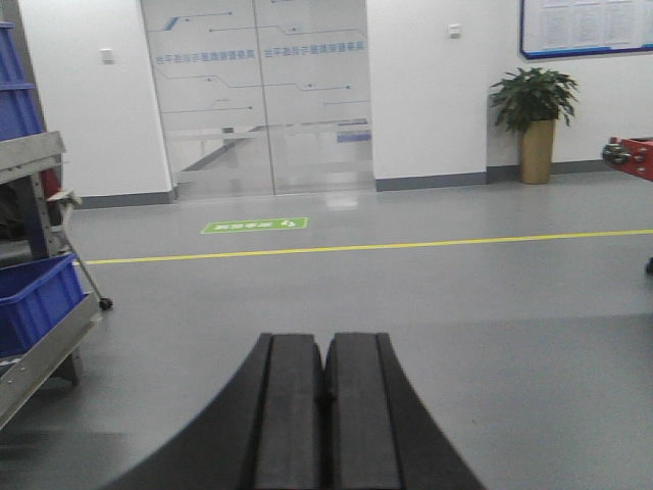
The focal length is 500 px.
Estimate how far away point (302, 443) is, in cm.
8.7
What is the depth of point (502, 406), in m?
1.503
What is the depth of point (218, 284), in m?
2.571
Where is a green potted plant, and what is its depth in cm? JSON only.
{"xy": [536, 96], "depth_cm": 401.4}
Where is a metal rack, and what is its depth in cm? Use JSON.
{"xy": [28, 155], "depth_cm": 148.0}
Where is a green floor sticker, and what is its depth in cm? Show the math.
Position in the image: (280, 224)
Edge pixels: (204, 228), (307, 222)
Apparent size = sqrt((307 - 204)^2 + (228 - 222)^2) = 103 px
True size: about 73.3 cm
Depth = focal length * true size / apparent size = 500 * 73.3 / 103 = 355.8 cm
